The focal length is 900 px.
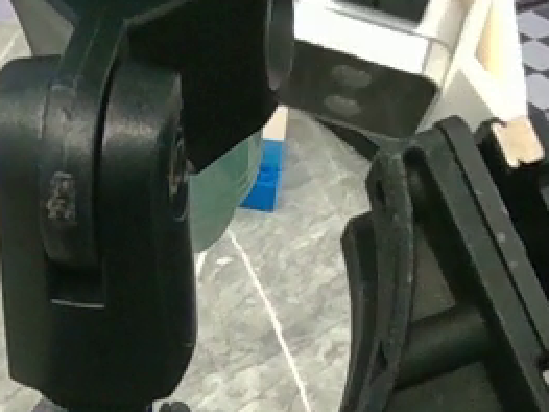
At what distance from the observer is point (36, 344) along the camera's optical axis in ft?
0.329

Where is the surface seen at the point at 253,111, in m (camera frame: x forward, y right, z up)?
(0.123, -0.003, 0.012)

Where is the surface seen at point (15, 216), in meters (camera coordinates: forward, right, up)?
(0.093, -0.027, -0.001)

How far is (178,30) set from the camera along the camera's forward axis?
0.104 metres

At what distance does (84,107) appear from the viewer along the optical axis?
0.091 meters

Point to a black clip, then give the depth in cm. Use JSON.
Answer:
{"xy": [115, 203], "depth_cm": 9.2}

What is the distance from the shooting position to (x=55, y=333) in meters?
0.098

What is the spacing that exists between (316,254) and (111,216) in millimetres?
418

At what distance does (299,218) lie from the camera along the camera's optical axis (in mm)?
532

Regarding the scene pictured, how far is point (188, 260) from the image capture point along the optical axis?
10.1 cm

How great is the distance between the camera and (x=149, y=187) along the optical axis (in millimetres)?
92

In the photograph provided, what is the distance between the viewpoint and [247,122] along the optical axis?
0.408ft
